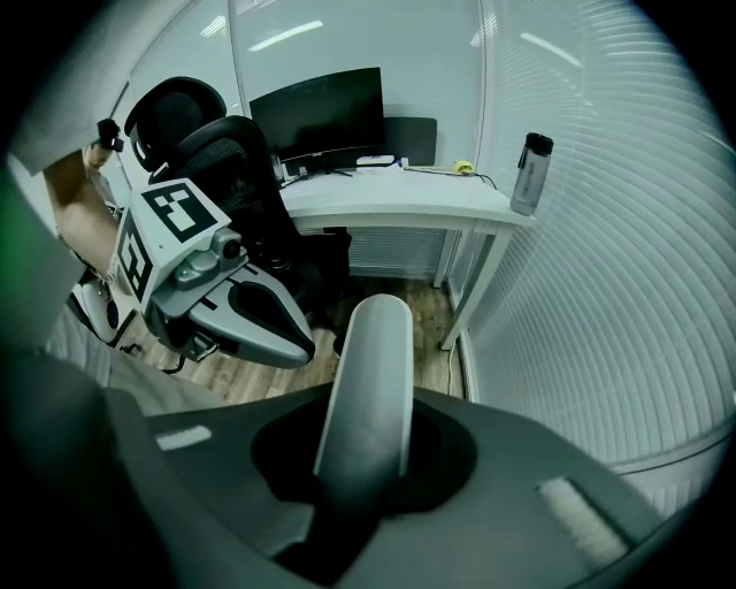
[request] How far into the scene is the spot at (420, 249), counting from the camera?
A: 800 millimetres
B: 1170 millimetres
[reply] B
[request] How far into the scene is the spot at (246, 356), counting from the camera?
A: 216 millimetres
B: 724 millimetres
C: 396 millimetres
D: 118 millimetres
[reply] D
[request] How far into the scene is the worktop at pixel (392, 200), counting from the camera?
A: 638 millimetres
B: 999 millimetres
C: 1566 millimetres
D: 407 millimetres
[reply] D
[request] How far into the scene is the spot at (504, 204), counting from the camera?
A: 267 millimetres
B: 596 millimetres
C: 399 millimetres
[reply] C
[request] How far into the scene is the spot at (474, 251), counting from the camera?
A: 1399 millimetres
B: 338 millimetres
C: 872 millimetres
D: 543 millimetres
[reply] C
[request] How far into the scene is the spot at (299, 351), counting from the camera?
A: 136 millimetres
B: 93 millimetres
[reply] A
[request] Is the camera more than 3000 millimetres away from the spot at (459, 255)?
A: Yes
B: No
[reply] B
[request] What depth does the camera see the spot at (298, 216) at?
A: 441 millimetres
B: 701 millimetres
[reply] A
